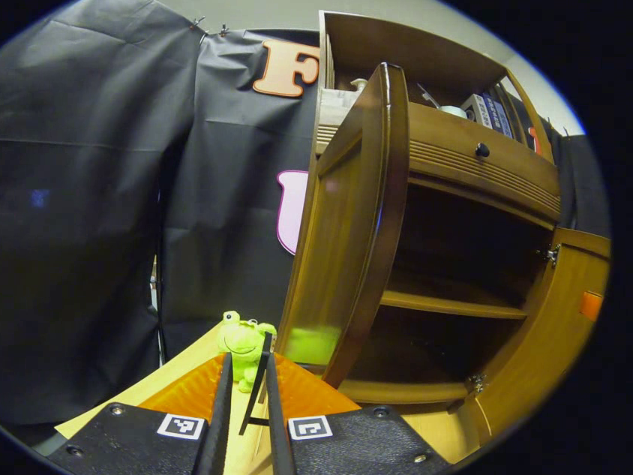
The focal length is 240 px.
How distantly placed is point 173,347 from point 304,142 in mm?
882

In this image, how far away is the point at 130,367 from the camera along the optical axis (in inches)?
19.32

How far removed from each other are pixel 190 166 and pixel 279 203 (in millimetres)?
283

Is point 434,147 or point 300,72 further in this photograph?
point 300,72

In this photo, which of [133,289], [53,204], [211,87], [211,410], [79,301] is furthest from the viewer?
[211,87]

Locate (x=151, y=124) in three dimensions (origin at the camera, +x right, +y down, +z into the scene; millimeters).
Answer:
(-353, -309, 397)

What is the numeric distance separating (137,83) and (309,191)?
1.650 feet

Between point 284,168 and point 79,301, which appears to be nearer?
point 79,301

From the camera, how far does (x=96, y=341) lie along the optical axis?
358mm

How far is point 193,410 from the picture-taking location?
6.1cm

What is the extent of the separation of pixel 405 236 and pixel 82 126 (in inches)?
31.98

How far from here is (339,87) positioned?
0.67 meters

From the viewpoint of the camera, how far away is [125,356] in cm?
46.6

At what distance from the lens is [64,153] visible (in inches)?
8.06

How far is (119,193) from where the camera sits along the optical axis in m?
0.35

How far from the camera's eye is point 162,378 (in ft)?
1.24

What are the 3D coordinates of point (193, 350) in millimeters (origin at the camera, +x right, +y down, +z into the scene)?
(-324, 362, 536)

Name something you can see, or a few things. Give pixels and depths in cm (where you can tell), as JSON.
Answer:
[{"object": "green plush frog", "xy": [243, 349], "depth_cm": 45.1}, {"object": "thin black rod", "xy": [258, 385]}]
